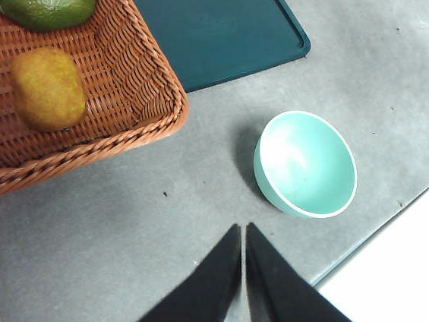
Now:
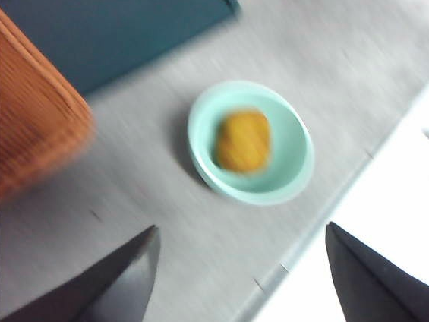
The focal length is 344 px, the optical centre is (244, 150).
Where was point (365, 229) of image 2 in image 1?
[387, 271]
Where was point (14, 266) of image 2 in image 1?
[93, 221]
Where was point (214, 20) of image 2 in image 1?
[288, 55]
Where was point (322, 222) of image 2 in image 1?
[349, 256]
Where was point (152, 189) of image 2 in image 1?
[213, 186]
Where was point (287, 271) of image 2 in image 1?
hidden
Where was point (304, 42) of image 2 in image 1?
[359, 91]
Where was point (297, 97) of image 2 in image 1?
[346, 137]
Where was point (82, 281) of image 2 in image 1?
on the gripper
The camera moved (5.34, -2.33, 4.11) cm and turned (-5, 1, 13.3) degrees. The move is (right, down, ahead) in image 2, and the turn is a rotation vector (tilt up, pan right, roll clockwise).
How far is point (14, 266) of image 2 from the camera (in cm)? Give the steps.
Match in image 1: (93, 221)
Lens distortion: small
Without the rotation = (93, 221) rotated by (5, -1, -13.3) degrees = (105, 224)
Parallax in x = 105 - 14 = 91 px
Pixels from centre = 105 - 244 = -139 px
Depth = (focal length * move right - pixels from centre * move ahead) / parallax = (344 * 5.34 - (-139) * 4.11) / 91 = (1836.96 - (-571.29)) / 91 = 2408.25 / 91 = 26.5 cm
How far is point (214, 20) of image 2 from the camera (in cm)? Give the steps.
Match in image 1: (288, 55)
Lens distortion: small
Without the rotation = (288, 55) rotated by (5, -1, -13.3) degrees = (256, 15)
Parallax in x = 256 - 214 = 42 px
Pixels from centre = 256 - 244 = 12 px
Depth = (focal length * move right - pixels from centre * move ahead) / parallax = (344 * 5.34 - 12 * 4.11) / 42 = (1836.96 - 49.32) / 42 = 1787.64 / 42 = 42.6 cm
